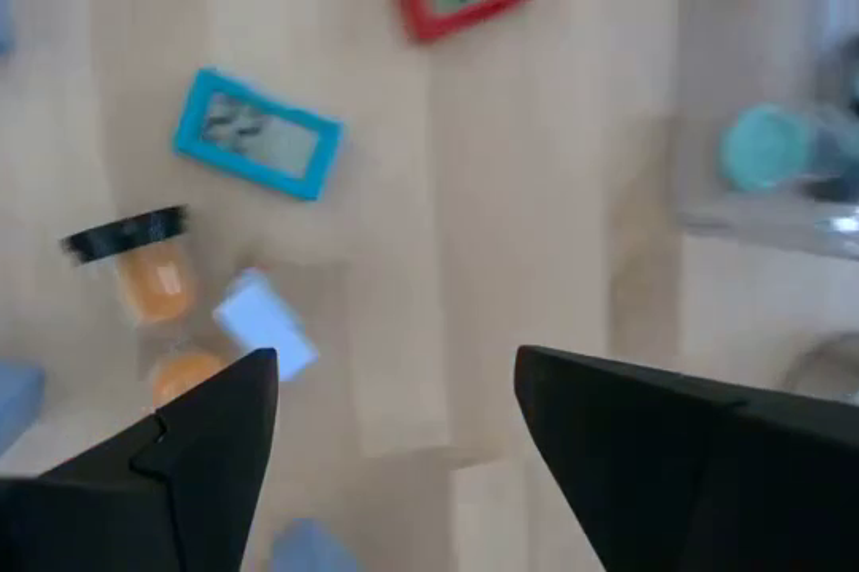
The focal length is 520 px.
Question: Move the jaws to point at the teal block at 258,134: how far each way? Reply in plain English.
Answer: Aiming the tool tip at the teal block at 258,134 without moving forward requires 5.1 cm left and 3.9 cm up.

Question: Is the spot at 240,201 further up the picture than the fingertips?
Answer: Yes.

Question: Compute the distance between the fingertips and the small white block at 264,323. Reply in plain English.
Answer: The Euclidean distance from the gripper fingertips to the small white block at 264,323 is 7.8 cm.

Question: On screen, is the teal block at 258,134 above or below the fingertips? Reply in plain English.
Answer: The teal block at 258,134 appears above the fingertips in the shot.

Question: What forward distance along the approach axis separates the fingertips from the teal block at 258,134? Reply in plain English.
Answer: The forward distance from the fingertips along the gripper's pointing direction to the teal block at 258,134 is 12.6 cm.

